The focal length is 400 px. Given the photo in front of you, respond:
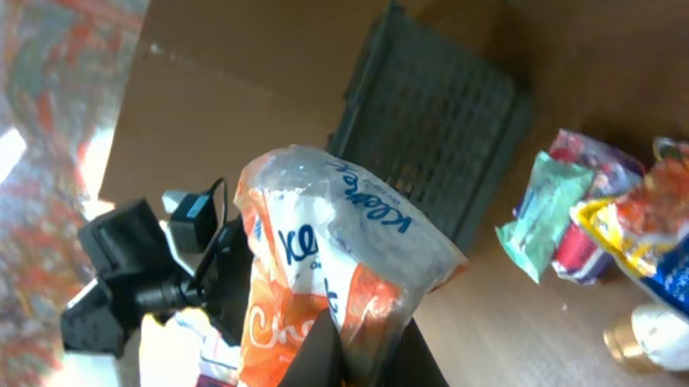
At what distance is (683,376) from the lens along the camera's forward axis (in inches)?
11.69

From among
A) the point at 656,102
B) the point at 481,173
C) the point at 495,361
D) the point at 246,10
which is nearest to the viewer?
the point at 656,102

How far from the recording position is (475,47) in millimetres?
960

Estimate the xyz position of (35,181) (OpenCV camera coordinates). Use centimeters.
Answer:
(-183.7, -7.3, 241.4)

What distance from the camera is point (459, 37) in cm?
95.4

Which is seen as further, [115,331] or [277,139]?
[277,139]

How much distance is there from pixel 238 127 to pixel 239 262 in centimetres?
64.6

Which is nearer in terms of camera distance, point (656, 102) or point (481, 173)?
point (656, 102)

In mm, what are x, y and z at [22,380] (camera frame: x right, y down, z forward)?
(-2153, 1253, 2756)

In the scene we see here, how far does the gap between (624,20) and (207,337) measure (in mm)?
2834

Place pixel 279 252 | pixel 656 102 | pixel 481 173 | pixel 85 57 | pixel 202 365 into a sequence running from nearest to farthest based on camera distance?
pixel 279 252 < pixel 656 102 < pixel 481 173 < pixel 85 57 < pixel 202 365

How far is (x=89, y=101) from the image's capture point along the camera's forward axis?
2.268 meters

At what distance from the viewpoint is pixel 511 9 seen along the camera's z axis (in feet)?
2.794

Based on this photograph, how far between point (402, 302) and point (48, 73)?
2766 millimetres

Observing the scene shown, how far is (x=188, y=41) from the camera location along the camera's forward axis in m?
0.927

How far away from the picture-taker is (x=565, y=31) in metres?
0.609

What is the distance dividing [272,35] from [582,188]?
0.782 meters

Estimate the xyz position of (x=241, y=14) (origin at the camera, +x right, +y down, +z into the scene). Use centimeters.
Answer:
(-23.7, -41.5, 92.0)

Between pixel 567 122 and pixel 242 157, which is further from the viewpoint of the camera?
pixel 242 157

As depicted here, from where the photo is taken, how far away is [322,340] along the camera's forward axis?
76mm

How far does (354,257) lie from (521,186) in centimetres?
58.5

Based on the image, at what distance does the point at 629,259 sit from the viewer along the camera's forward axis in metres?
0.318

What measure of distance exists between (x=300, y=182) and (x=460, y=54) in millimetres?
591
